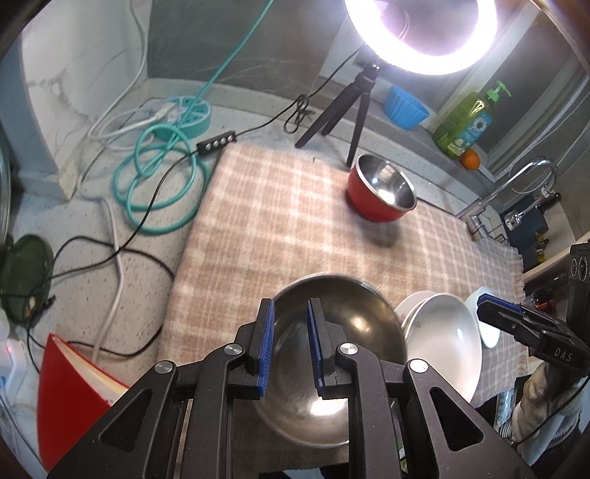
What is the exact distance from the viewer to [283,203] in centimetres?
29.5

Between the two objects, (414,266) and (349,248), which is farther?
(414,266)

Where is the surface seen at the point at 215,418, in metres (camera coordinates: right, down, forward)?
(-0.021, 0.047, 0.044)

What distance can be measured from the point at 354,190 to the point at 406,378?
0.904ft

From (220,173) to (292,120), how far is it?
0.251m

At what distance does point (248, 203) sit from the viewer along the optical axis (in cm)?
27.7

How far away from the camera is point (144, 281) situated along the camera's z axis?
0.220 metres

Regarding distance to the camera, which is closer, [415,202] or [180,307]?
[180,307]

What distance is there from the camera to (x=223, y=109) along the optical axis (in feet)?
1.335

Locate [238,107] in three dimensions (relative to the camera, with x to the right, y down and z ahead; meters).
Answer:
(-0.116, -0.277, 0.412)

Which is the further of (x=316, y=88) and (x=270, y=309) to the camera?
(x=316, y=88)

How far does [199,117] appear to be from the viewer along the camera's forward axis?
332mm

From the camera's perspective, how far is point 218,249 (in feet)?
0.779

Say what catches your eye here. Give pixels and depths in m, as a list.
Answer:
- steel bowl (364, 328): 0.197 m

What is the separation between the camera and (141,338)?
19.0 cm

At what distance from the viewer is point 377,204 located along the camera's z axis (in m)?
0.287

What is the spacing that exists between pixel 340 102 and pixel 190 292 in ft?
1.158

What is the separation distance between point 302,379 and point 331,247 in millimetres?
164
